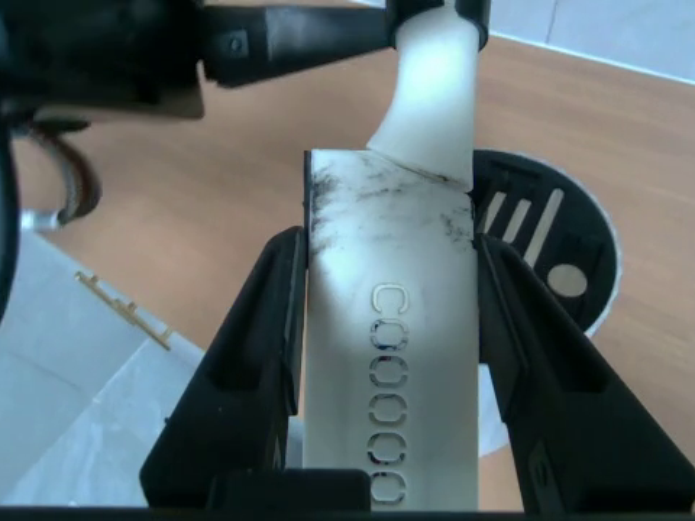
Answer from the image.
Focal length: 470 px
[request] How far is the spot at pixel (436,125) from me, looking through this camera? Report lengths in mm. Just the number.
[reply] 128
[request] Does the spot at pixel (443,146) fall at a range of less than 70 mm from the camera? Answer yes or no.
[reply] no
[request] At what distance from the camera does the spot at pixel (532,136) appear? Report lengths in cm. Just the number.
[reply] 60.6
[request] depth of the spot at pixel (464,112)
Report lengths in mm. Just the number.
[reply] 130
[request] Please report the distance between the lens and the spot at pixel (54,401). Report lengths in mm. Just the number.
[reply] 1224
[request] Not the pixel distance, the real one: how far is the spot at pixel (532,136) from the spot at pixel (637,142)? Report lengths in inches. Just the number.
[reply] 5.0
